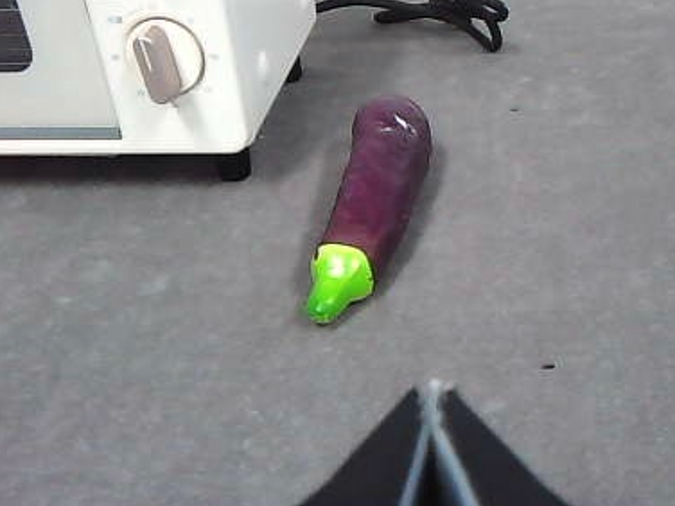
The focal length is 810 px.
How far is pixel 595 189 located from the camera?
1.377 ft

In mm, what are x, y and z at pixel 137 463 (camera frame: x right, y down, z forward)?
(-68, 73, 291)

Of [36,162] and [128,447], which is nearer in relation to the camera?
[128,447]

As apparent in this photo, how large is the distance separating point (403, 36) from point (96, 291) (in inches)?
14.16

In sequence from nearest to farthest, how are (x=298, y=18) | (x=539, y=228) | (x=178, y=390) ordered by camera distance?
1. (x=178, y=390)
2. (x=539, y=228)
3. (x=298, y=18)

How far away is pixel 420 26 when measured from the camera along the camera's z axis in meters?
0.660

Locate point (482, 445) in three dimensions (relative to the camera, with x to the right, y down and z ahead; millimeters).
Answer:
(19, 26, 105)

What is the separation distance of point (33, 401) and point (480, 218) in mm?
216

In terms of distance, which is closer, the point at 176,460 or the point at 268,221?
the point at 176,460

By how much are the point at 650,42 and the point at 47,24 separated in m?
0.421

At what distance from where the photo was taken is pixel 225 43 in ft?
1.292

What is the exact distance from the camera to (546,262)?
1.207 ft

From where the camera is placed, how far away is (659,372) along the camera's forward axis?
0.300 meters

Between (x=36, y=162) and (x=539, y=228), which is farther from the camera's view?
(x=36, y=162)

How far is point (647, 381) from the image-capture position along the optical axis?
29.7cm

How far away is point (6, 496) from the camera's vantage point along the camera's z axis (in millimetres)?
285

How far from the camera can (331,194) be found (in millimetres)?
437

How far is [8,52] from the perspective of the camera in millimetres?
414

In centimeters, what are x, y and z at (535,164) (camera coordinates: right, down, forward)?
(11.2, -5.1, 44.8)

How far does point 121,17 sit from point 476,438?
333 mm

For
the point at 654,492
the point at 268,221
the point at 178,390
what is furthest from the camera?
the point at 268,221

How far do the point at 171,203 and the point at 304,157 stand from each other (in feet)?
0.267

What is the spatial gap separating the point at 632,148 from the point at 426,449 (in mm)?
393
